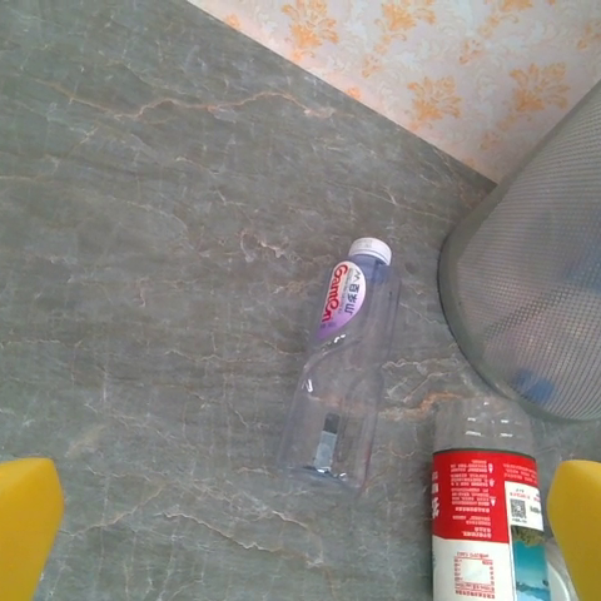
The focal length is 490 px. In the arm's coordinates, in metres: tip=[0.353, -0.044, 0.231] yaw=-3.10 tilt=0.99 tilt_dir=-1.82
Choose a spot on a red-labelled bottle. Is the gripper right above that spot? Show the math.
Red-labelled bottle: at (480, 513)
Going straight down, the gripper lands at: (154, 533)
Error right in the picture ~ 0.180 m
Error up in the picture ~ 0.011 m
Picture right, in the arm's axes = (cos(yaw), sin(yaw)) = (cos(-3.10), sin(-3.10)) = (-0.999, -0.042)
Picture up, in the arm's axes = (-sin(yaw), cos(yaw)) = (0.042, -0.999)
Move = error right * picture right + error up * picture up = 0.180 * (-0.999, -0.042) + 0.011 * (0.042, -0.999) = (-0.179, -0.019) m
Target = tip + move = (0.353, -0.044) + (-0.179, -0.019) = (0.174, -0.063) m
Distance to move = sqrt((-0.179)**2 + (-0.019)**2) = 0.180 m
Lined up (within 0.02 m)? 0.180 >= 0.02, so no
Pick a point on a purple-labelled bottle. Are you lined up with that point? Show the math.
Purple-labelled bottle: at (342, 363)
Going straight down, the gripper lands at: (154, 533)
Error right in the picture ~ 0.117 m
Error up in the picture ~ 0.113 m
Picture right, in the arm's axes = (cos(yaw), sin(yaw)) = (cos(-3.10), sin(-3.10)) = (-0.999, -0.042)
Picture up, in the arm's axes = (-sin(yaw), cos(yaw)) = (0.042, -0.999)
Move = error right * picture right + error up * picture up = 0.117 * (-0.999, -0.042) + 0.113 * (0.042, -0.999) = (-0.112, -0.118) m
Target = tip + move = (0.353, -0.044) + (-0.112, -0.118) = (0.241, -0.162) m
Distance to move = sqrt((-0.112)**2 + (-0.118)**2) = 0.163 m
Lined up (within 0.02 m)? 0.163 >= 0.02, so no
